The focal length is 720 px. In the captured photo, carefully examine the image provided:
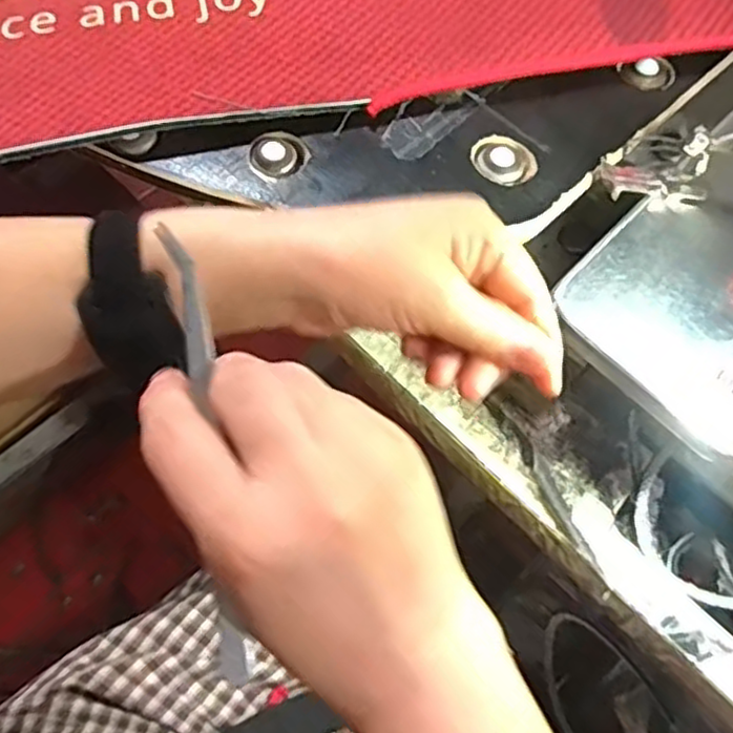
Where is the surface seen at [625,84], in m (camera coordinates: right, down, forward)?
(0.161, -0.181, 0.442)

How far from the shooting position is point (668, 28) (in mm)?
446

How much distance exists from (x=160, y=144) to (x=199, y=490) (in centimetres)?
26.7

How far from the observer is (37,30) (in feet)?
1.382

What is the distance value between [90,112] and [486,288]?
0.252 m

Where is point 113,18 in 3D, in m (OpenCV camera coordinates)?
(-0.162, -0.225, 0.427)

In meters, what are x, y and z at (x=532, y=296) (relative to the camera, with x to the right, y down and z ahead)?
(0.067, -0.032, 0.298)

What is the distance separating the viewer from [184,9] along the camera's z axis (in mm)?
435

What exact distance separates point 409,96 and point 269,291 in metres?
0.202

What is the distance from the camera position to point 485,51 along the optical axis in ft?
1.413

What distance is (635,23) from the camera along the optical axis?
44.6 cm

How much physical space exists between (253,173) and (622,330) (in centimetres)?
21.9

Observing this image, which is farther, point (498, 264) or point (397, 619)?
point (498, 264)

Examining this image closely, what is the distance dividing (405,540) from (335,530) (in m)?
0.027

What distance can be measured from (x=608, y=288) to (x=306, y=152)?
0.184 metres

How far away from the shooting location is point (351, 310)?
0.277 m

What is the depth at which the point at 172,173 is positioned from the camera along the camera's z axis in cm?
39.9

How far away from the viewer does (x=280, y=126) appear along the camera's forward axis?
0.406m

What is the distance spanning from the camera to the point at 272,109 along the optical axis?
0.399 m
